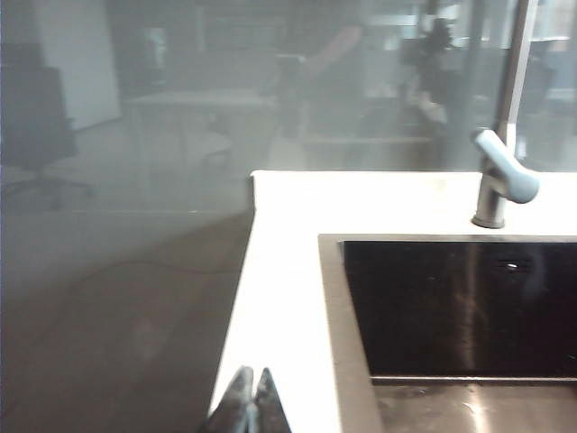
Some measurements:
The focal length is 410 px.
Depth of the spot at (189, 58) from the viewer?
The depth is 59.1 cm.
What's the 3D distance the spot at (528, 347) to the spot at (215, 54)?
approx 59.5 cm
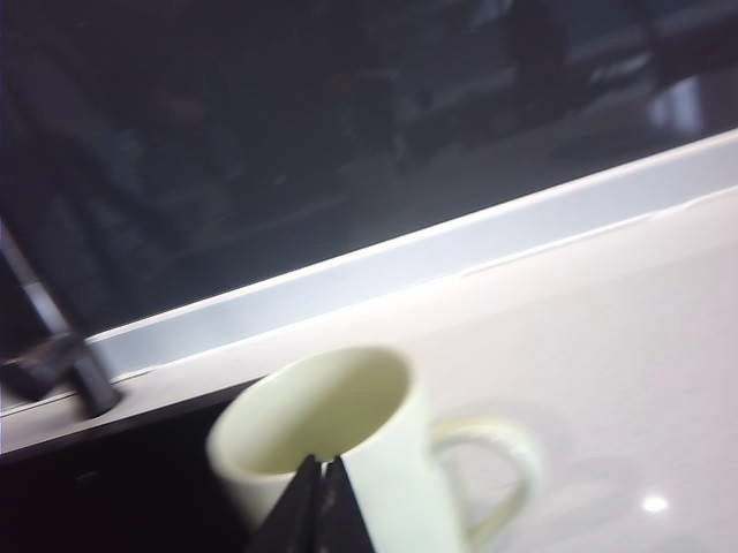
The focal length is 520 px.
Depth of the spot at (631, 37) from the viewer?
The depth is 48.8 cm.
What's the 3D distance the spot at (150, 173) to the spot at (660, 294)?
approx 47.1 cm
